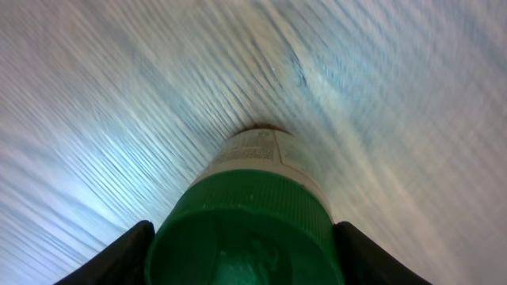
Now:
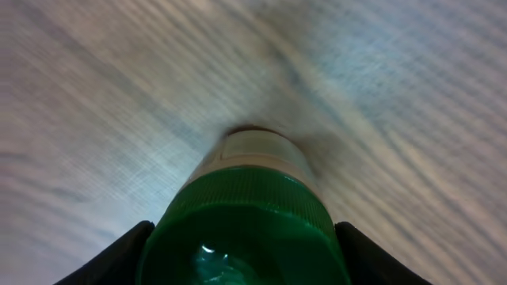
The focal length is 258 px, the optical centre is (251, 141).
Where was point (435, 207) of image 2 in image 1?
[396, 222]
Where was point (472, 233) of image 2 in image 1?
[420, 249]
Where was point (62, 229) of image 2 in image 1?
[18, 188]
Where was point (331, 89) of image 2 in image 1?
[332, 98]
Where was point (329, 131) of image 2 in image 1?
[321, 136]
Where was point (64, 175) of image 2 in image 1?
[35, 129]
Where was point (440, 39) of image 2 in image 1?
[433, 75]
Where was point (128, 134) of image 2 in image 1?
[121, 100]
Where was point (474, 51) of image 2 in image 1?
[456, 92]
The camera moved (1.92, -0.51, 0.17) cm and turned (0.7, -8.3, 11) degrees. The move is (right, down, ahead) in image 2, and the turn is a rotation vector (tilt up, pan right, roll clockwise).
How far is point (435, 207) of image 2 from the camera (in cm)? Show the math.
Match in image 1: (396, 222)
Lens distortion: small
With the camera's turn undone = (396, 222) rotated by (-0.7, 8.3, -11) degrees = (466, 198)
Shift in x = 466 - 435 = 31 px
Pixels from centre = 466 - 251 = 215 px
Depth = (focal length × move right - pixels from centre × move ahead) / shift = (258 × 1.92 - 215 × 0.17) / 31 = (495.36 - 36.55) / 31 = 458.81 / 31 = 14.8 cm
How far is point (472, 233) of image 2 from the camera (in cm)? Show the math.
Match in image 1: (420, 249)
Lens distortion: small
With the camera's turn undone = (420, 249) rotated by (-0.7, 8.3, -11) degrees = (502, 224)
Shift in x = 502 - 472 = 30 px
Pixels from centre = 502 - 251 = 251 px
Depth = (focal length × move right - pixels from centre × move ahead) / shift = (258 × 1.92 - 251 × 0.17) / 30 = (495.36 - 42.67) / 30 = 452.69 / 30 = 15.1 cm
